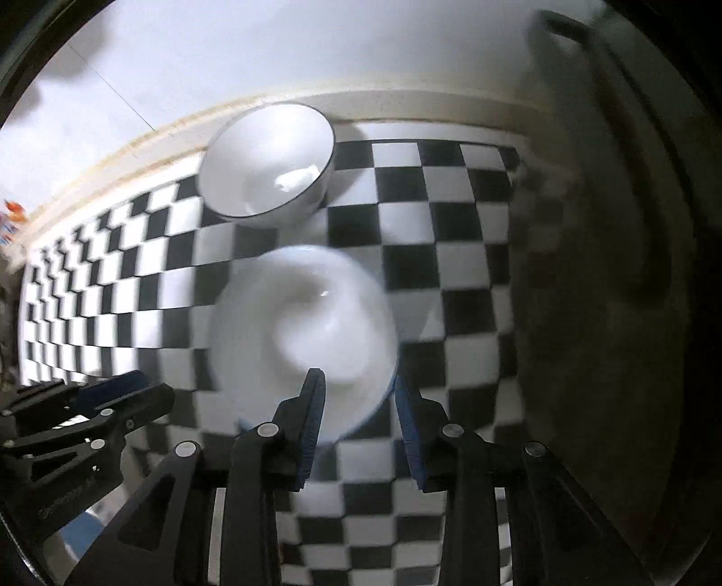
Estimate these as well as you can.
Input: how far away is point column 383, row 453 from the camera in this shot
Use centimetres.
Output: 19.0 cm
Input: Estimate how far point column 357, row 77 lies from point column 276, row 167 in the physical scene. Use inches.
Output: 4.5 in
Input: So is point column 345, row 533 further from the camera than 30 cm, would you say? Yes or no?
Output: no
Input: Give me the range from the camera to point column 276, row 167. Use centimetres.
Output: 22.1 cm
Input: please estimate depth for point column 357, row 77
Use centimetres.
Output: 19.0 cm
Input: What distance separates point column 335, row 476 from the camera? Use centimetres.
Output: 19.0 cm
